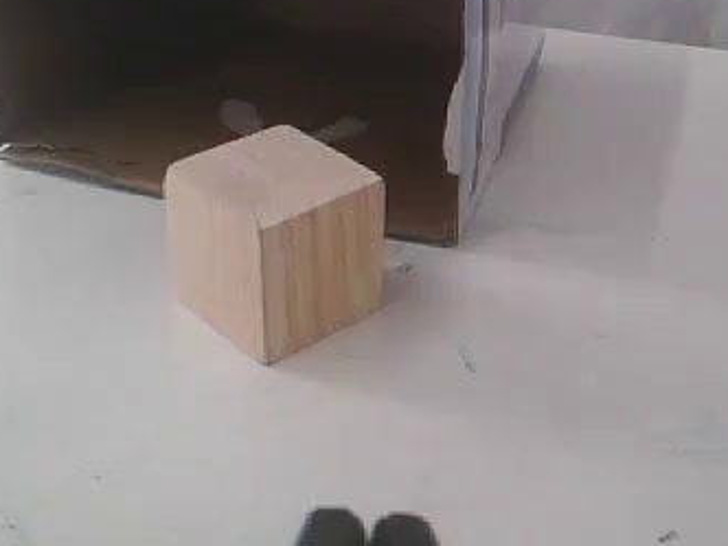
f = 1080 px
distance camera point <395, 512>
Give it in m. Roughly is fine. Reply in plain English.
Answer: From the lens, point <395, 512> is about 0.34m away.
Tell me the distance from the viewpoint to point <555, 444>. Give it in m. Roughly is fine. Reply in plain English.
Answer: The depth at point <555, 444> is 0.37m.
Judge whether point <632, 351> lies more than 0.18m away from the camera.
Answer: yes
